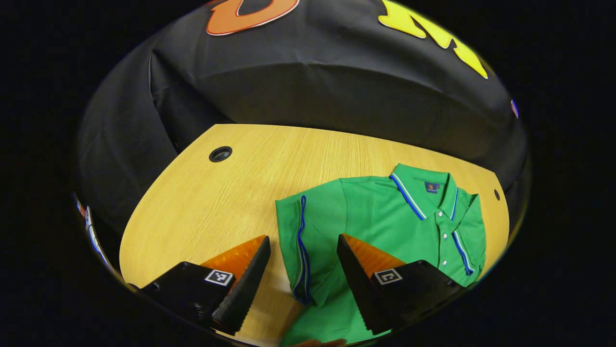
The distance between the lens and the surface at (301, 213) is 18.6 centimeters.
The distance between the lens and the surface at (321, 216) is 18.7 centimeters.
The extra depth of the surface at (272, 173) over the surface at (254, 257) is 14.6 centimeters.
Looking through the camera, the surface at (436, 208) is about 17.5 centimeters away.
